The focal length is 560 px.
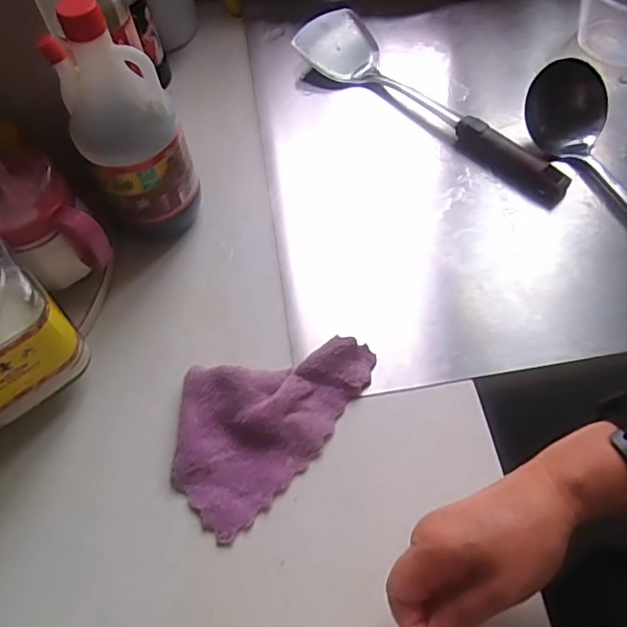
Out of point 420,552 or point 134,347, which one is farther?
point 134,347

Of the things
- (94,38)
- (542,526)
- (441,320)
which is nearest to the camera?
(542,526)

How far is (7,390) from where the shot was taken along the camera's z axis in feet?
1.33

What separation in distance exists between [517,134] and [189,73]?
0.39 meters

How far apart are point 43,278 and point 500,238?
410 millimetres

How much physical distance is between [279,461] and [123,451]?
0.13m

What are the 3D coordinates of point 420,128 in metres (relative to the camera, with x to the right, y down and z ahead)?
(0.119, -0.205, 0.604)

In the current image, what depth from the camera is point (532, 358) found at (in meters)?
0.46

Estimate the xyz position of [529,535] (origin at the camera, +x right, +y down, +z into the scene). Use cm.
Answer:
(11.6, 11.9, 31.0)

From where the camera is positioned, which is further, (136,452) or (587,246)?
(587,246)

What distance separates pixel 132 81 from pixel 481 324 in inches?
13.47

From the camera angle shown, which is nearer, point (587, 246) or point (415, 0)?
point (587, 246)

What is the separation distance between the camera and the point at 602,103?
21.13 inches

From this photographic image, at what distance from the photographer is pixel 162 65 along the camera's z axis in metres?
0.64

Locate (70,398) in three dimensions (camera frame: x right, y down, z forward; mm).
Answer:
(-203, 71, 477)

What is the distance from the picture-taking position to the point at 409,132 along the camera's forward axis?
1.995ft

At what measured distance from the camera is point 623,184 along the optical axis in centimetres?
54.1

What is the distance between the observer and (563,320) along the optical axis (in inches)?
18.70

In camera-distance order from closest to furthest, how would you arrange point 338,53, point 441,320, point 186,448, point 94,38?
1. point 94,38
2. point 186,448
3. point 441,320
4. point 338,53

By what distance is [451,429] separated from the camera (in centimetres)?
44.2

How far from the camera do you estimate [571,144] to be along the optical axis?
561 millimetres

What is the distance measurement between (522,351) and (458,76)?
34.3 cm

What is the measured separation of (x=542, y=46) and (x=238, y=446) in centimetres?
57.6
